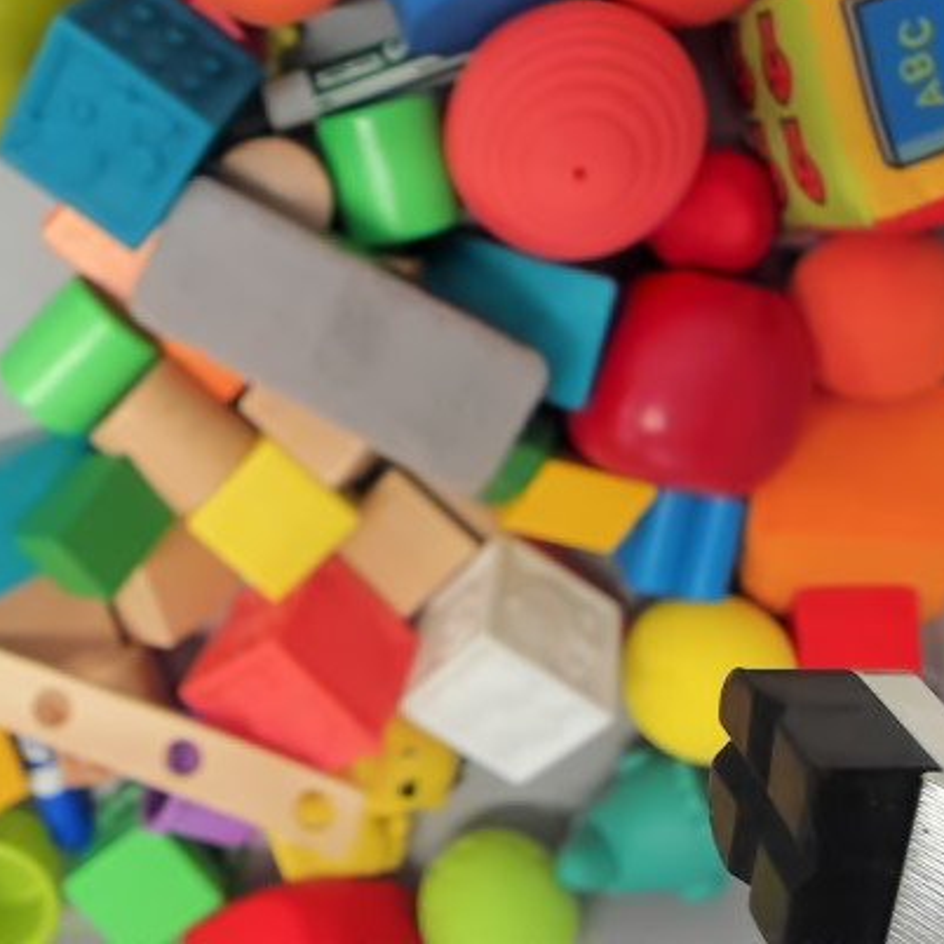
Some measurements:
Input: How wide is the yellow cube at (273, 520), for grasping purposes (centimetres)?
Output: ~4.4 centimetres.
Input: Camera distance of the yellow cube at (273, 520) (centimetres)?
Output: ~42.0 centimetres.
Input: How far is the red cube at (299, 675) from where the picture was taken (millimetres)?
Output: ~408 millimetres.
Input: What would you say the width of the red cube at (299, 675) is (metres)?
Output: ~0.072 metres.
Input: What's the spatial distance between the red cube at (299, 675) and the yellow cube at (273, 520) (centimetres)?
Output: ~5.4 centimetres.
